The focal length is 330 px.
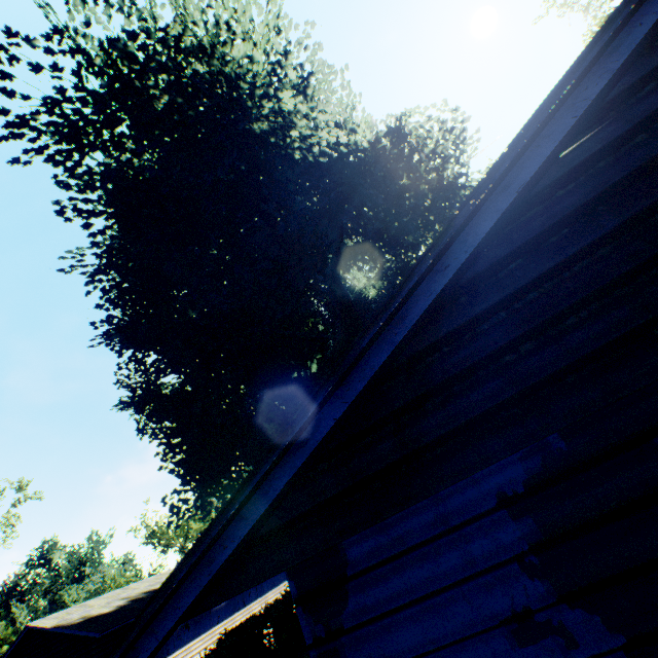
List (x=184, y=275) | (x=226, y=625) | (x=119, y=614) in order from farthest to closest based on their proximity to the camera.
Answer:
1. (x=226, y=625)
2. (x=119, y=614)
3. (x=184, y=275)

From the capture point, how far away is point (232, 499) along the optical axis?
2.15m

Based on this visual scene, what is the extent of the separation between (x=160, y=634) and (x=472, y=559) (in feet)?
6.90

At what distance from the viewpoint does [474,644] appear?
187 centimetres

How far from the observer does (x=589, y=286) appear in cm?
212

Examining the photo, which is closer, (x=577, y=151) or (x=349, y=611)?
(x=349, y=611)

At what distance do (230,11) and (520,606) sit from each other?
35.8ft

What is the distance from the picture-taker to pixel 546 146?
198cm

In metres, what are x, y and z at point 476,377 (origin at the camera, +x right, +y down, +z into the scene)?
(1.02, 0.34, 2.26)

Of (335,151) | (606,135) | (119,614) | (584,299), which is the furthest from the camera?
(119,614)

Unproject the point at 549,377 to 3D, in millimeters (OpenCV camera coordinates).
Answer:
(1390, 308, 2074)

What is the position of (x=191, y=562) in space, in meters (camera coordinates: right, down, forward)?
(-0.90, 1.53, 2.15)

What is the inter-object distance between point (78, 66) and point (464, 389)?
547 inches

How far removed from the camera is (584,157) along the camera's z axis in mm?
2363

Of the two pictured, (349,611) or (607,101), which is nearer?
(349,611)

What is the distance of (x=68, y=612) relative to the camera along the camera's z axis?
66.5 ft

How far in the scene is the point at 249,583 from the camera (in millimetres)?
2570

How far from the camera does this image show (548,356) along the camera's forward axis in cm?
211

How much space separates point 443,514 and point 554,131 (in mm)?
2475

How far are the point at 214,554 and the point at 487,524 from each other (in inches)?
69.6

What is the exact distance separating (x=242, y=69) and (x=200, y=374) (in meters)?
13.8

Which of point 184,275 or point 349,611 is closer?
point 349,611

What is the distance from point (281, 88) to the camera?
12.3 metres
